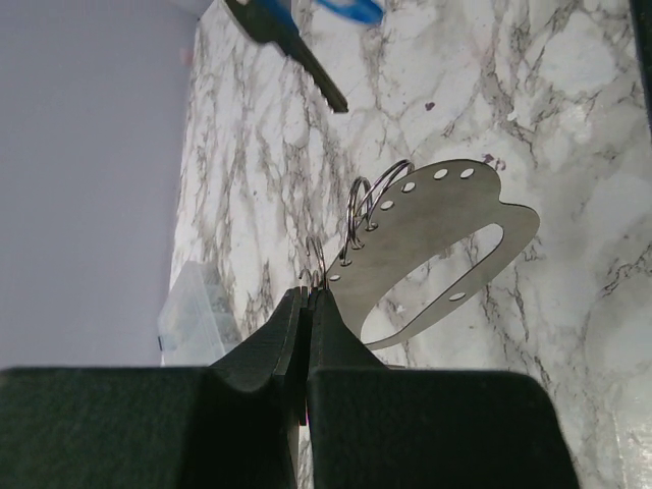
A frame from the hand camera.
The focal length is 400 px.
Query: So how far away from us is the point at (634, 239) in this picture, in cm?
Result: approximately 21.5 centimeters
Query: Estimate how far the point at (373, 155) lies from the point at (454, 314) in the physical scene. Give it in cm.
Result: approximately 16.9 centimeters
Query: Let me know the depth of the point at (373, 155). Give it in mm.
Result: approximately 377 millimeters
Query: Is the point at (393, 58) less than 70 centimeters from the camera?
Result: yes
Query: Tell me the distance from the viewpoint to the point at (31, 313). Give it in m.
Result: approximately 0.592 meters
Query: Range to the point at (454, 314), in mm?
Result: approximately 289 millimeters
